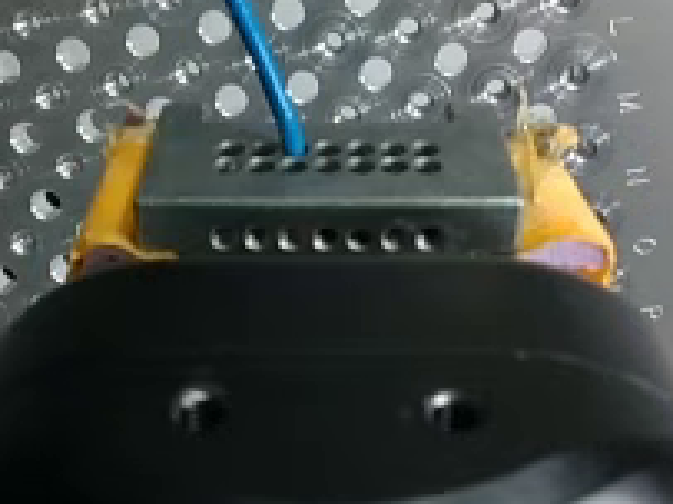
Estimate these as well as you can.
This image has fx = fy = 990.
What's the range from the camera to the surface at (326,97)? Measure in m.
0.268
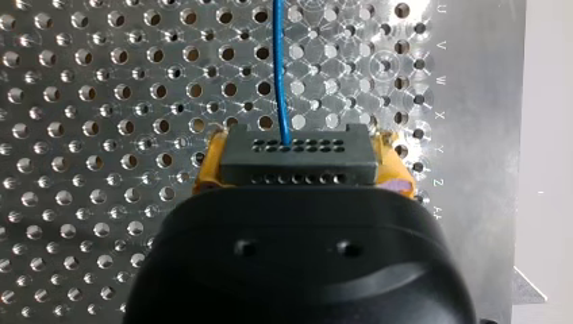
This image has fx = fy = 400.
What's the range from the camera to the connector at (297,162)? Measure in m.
0.104
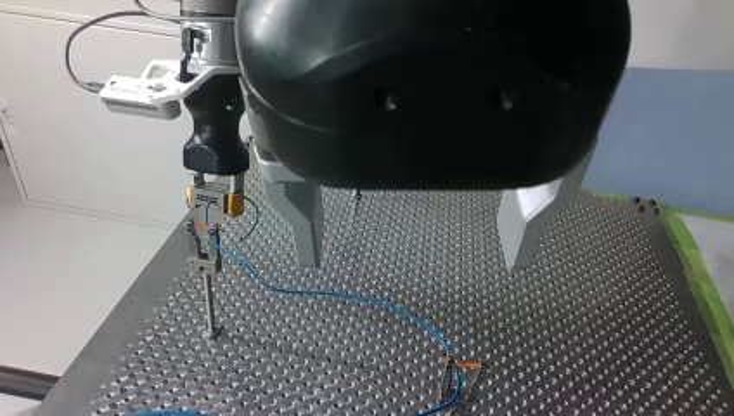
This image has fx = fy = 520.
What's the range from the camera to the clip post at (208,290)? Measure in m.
0.610
